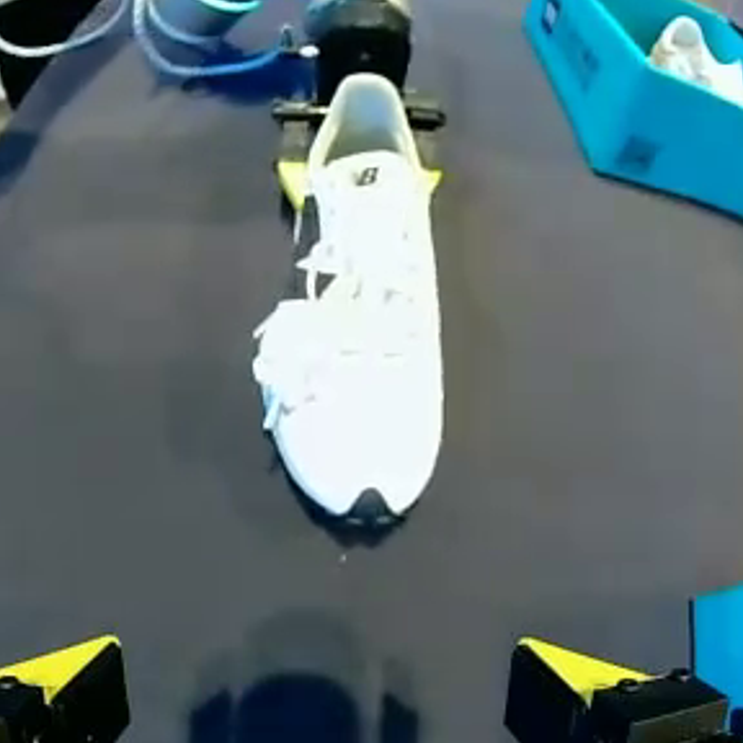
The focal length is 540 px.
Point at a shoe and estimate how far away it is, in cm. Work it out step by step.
Position in the image: (349, 370)
Edge pixels: (278, 305), (436, 296)
Apparent span = sqrt((436 - 278)^2 + (305 - 296)^2) = 158 px
Real span: about 9.2 cm
Depth = focal length * real span / apparent span = 540 * 9.2 / 158 = 31.4 cm
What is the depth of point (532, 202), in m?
0.42
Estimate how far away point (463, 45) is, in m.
0.53
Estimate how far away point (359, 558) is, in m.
0.32
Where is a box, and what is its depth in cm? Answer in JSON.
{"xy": [653, 127], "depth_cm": 37.2}
